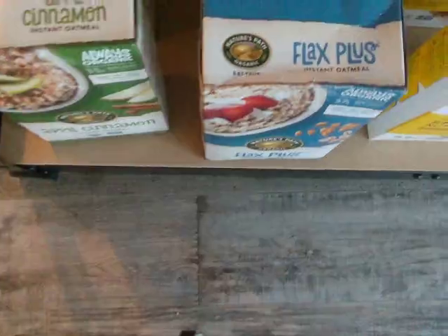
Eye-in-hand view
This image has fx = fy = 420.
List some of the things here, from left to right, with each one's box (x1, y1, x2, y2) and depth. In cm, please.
- green oatmeal box: [0, 0, 168, 141]; 26.6 cm
- blue oatmeal box: [202, 0, 406, 160]; 25.5 cm
- yellow box: [368, 27, 448, 141]; 34.7 cm

